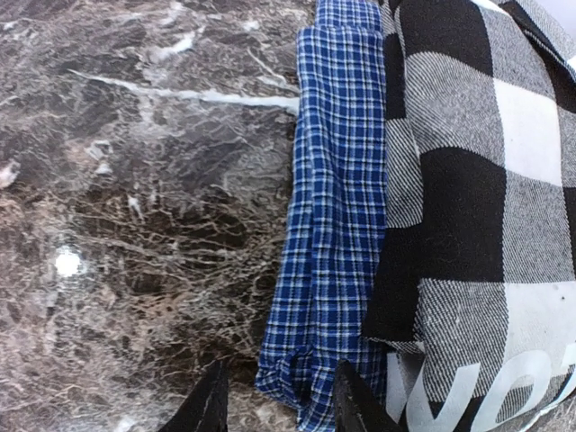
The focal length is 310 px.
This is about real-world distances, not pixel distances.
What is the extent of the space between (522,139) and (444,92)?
0.111ft

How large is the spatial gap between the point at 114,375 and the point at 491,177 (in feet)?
0.510

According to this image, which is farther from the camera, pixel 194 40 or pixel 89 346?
pixel 194 40

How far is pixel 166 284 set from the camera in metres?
0.114

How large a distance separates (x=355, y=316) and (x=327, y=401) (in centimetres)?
3.4

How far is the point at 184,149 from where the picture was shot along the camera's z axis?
12.3 cm

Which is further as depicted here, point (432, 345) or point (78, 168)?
point (78, 168)

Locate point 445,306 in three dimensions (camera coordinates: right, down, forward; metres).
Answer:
(0.044, 0.024, 0.072)

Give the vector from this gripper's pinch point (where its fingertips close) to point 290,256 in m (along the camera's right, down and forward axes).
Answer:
(0.003, -0.037, 0.019)

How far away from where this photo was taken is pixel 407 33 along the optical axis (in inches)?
3.42

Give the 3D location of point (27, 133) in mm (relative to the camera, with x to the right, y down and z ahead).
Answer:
(-123, -40, 112)

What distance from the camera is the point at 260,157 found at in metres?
0.128

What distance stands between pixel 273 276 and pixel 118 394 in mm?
85

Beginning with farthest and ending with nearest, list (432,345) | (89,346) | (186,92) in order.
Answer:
(186,92), (89,346), (432,345)

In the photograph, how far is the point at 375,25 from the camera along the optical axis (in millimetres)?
122

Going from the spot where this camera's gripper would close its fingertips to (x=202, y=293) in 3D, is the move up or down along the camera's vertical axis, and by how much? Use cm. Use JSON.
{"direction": "up", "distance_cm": 2.2}

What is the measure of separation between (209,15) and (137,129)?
0.241 ft

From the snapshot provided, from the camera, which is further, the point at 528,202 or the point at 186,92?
the point at 186,92

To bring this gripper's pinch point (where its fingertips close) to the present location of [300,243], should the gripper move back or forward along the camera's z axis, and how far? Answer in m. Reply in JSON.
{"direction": "forward", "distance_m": 0.018}

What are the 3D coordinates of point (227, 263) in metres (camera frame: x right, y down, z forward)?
(-0.021, 0.018, 0.119)

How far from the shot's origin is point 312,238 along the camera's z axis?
107 millimetres

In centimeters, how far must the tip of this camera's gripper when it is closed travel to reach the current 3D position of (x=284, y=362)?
1.0

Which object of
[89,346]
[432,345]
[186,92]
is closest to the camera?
[432,345]

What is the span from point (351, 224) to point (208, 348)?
0.073 metres

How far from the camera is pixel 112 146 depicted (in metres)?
0.118

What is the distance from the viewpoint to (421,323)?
0.075 meters

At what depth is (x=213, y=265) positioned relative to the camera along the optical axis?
11.8 centimetres
